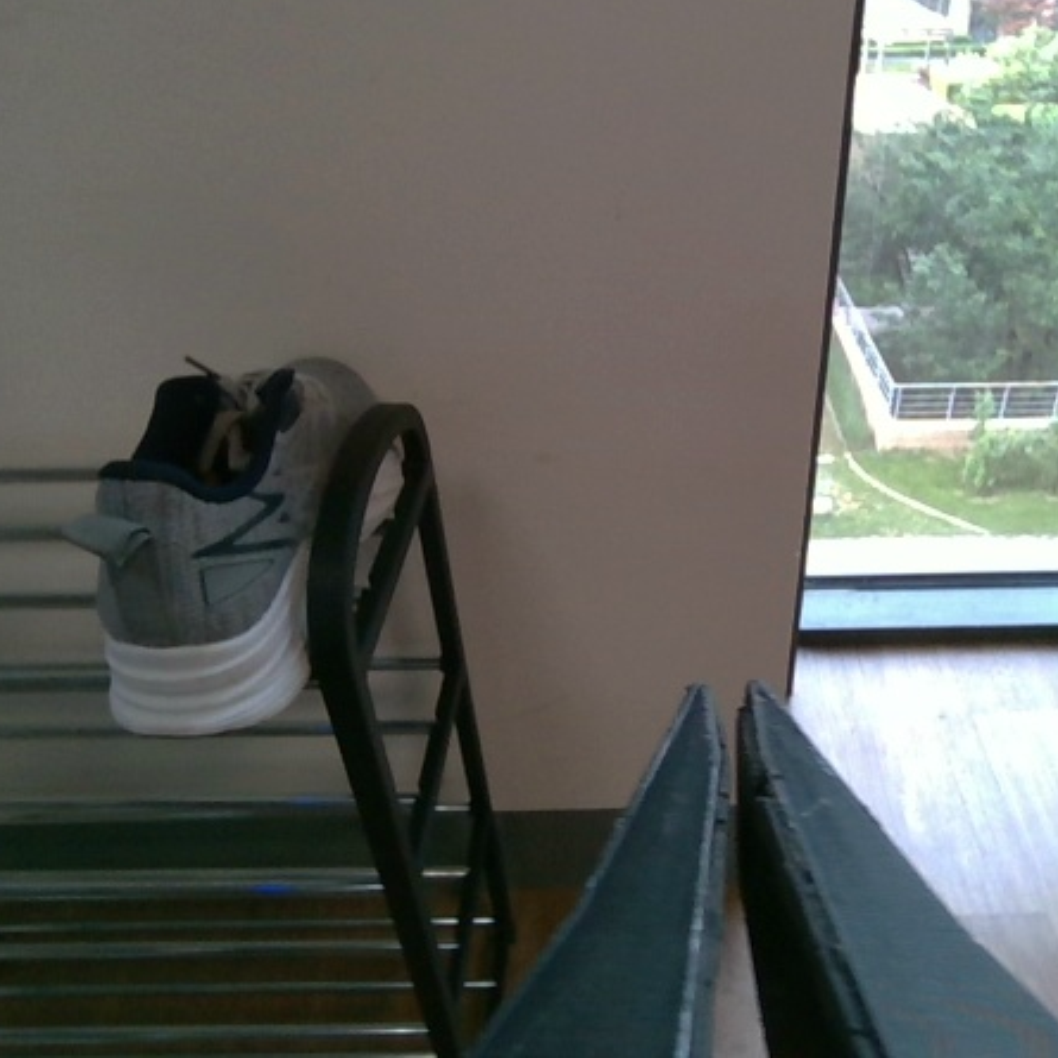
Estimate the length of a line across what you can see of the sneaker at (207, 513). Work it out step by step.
True size ≈ 16.3 cm
Opposite edges: (154, 734), (241, 378)
Size in the image = sqrt((241 - 154)^2 + (734 - 378)^2) = 366 px
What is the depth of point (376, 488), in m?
0.48
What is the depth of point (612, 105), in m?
0.50
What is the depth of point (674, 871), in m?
0.07
